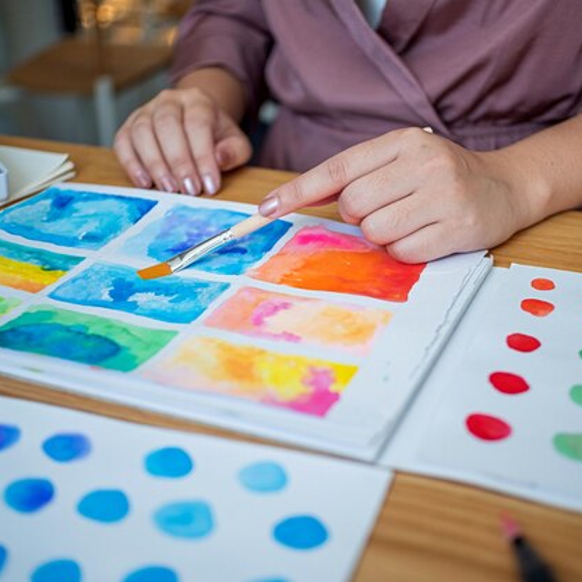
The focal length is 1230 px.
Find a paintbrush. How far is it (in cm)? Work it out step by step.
Location: (204, 247)
Endpoints: (141, 278), (272, 218)
Span in the image = sqrt((272 - 141)^2 + (278 - 218)^2) = 144 px
Actual span ≈ 8.7 cm
Distance = focal length * actual span / span in the image = 1230 * 8.7 / 144 = 74.3 cm
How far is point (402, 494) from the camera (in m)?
0.572
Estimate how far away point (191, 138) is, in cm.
86.0
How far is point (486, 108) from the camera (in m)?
0.915
